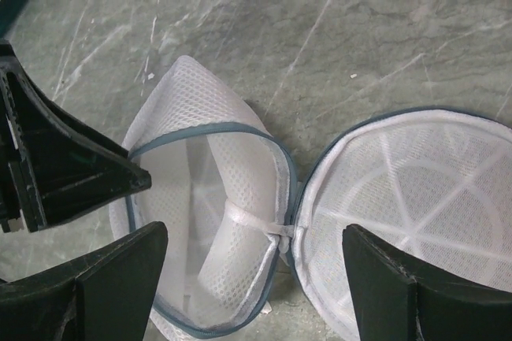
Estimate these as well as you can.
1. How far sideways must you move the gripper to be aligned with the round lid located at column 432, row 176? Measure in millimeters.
right 103 mm
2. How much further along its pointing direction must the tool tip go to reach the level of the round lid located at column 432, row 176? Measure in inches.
2.1 in
